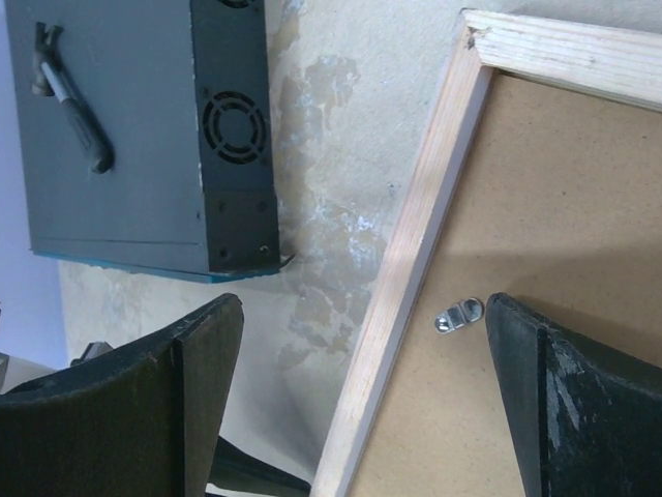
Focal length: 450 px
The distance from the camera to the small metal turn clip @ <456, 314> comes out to 16.9 centimeters.
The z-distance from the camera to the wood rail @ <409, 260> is 17.4 centimeters.
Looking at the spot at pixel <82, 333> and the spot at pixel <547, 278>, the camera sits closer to the spot at pixel <547, 278>.
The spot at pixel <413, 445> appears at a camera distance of 19.3 centimeters.
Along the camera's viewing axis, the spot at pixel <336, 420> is 20.8 centimeters out.
